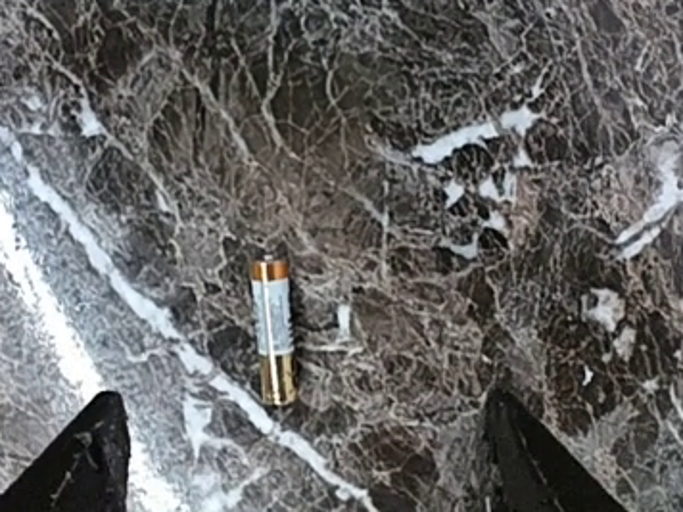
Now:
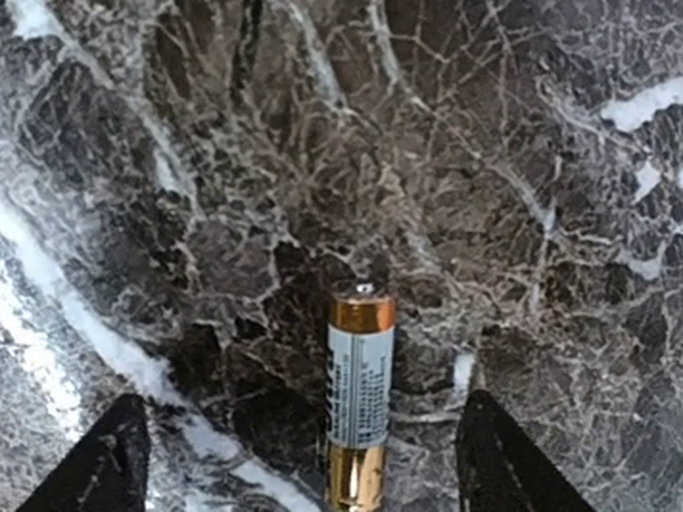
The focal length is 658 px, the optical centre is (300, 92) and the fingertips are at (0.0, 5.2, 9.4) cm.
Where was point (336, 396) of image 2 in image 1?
[258, 322]
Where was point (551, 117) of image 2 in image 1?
[377, 158]
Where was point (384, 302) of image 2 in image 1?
[279, 263]
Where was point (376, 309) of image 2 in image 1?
[274, 267]
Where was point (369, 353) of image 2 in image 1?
[271, 293]
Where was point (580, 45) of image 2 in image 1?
[392, 114]
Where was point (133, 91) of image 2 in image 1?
[143, 160]
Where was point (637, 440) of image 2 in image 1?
[492, 377]
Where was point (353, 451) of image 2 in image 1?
[271, 357]
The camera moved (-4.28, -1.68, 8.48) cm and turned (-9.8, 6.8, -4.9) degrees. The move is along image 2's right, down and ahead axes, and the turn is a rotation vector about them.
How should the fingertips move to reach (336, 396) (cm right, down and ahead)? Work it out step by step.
In image 1: (258, 322)
Lens distortion: large, but it has little effect on this depth
Corrected for the turn = (258, 322) rotated by (9.8, -6.8, 4.9) degrees = (168, 197)
Disparity in y = 197 − 396 = -199 px
Pixels from centre = 197 − 92 = 105 px
Depth = (focal length × move down − pixels from centre × move ahead) / disparity = (658 × (-1.68) − 105 × 8.48) / (-199) = (-1105.44 − 890.4) / (-199) = -1995.84 / (-199) = 10.0 cm
Right of the camera ≈ 0.6 cm
Down from the camera ≈ 5.0 cm
From the fingertips = (right, down, depth) − fingertips = (0.6, 5.0, 10.0) − (0.0, 5.2, 9.4) = (0.6, -0.2, 0.6) cm
Would closing now pinch that exact spot? maybe
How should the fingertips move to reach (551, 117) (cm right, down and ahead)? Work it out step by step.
In image 1: (377, 158)
Lens distortion: small
Corrected for the turn = (377, 158) rotated by (9.8, -6.8, 4.9) degrees = (297, 48)
Disparity in x = 297 − 551 = -254 px
Pixels from centre = 297 − 300 = -3 px
Depth = (focal length × move right − pixels from centre × move ahead) / disparity = (658 × (-4.28) − (-3) × 8.48) / (-254) = (-2816.24 − (-25.44)) / (-254) = -2790.8 / (-254) = 11.0 cm
Right of the camera ≈ 4.4 cm
Down from the camera ≈ 0.5 cm
From the fingertips = (right, down, depth) − fingertips = (4.4, 0.5, 11.0) − (0.0, 5.2, 9.4) = (4.4, -4.7, 1.6) cm
Would closing now pinch that exact spot? no
